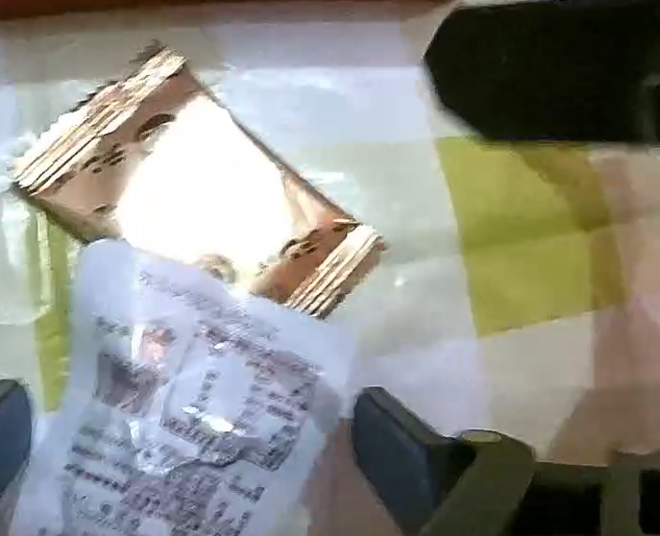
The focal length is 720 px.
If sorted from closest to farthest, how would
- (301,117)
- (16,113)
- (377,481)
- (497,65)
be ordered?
(497,65), (377,481), (16,113), (301,117)

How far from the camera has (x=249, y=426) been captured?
0.160m

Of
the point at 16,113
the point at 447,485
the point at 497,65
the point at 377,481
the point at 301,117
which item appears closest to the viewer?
the point at 497,65

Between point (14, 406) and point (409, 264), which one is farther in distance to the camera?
point (409, 264)

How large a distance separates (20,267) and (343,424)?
8.7 cm

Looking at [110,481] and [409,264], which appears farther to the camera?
[409,264]

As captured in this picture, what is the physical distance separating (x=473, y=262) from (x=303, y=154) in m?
0.055

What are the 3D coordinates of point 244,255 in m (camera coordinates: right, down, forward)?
(-0.020, -0.003, 0.168)

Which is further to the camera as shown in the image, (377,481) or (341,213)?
(341,213)

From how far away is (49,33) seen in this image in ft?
0.565

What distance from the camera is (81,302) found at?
149 millimetres

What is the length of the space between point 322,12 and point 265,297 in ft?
0.285

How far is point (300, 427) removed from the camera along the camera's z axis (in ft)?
0.545

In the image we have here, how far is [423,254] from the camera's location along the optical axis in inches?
7.53

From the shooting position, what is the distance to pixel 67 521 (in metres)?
0.148

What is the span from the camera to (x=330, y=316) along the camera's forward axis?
0.588 ft

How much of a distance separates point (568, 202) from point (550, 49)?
140mm

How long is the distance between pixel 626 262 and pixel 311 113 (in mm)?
109

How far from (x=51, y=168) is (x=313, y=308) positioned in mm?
72

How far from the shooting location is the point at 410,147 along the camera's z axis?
0.197 meters

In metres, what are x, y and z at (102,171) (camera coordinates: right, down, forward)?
(-0.054, -0.023, 0.163)

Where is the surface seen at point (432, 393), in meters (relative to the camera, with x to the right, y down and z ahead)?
(0.027, 0.032, 0.184)

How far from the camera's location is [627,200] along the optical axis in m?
0.218
